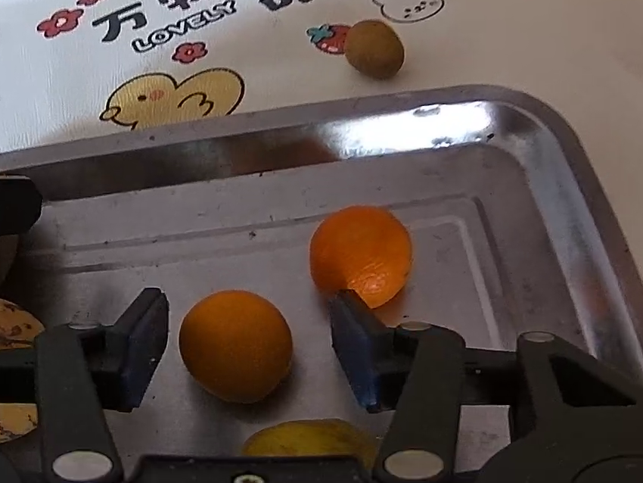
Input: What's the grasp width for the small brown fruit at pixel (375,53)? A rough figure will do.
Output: 3 cm.
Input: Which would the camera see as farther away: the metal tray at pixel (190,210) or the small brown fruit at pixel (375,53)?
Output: The small brown fruit.
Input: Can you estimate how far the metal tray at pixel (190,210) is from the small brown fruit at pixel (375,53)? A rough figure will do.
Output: 11 cm.
